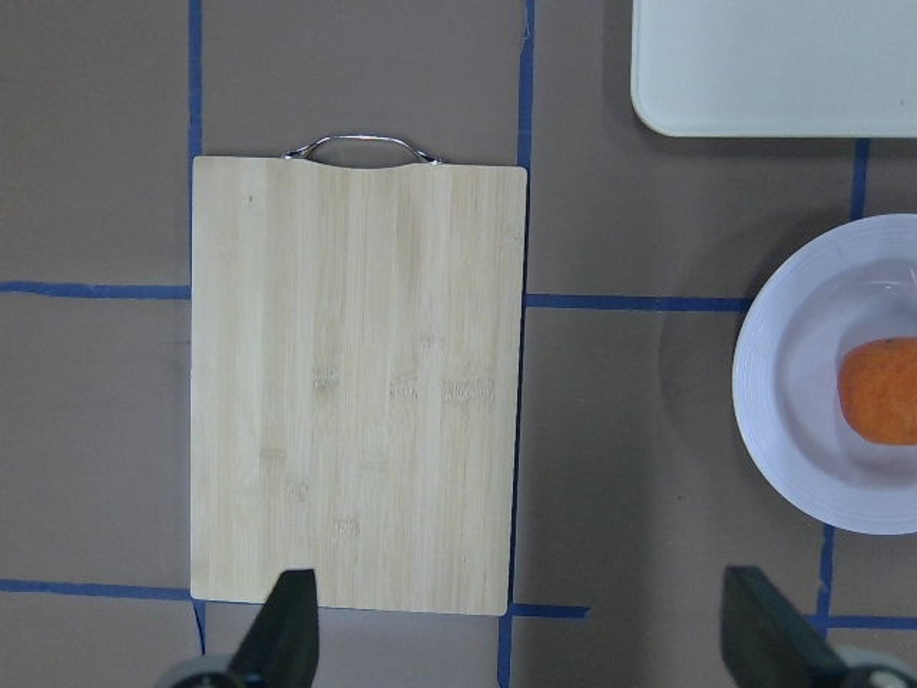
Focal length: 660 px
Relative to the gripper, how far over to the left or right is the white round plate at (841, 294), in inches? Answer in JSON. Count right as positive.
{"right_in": 9.9}
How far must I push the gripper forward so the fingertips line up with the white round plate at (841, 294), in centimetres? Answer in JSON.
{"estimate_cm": 31.7}
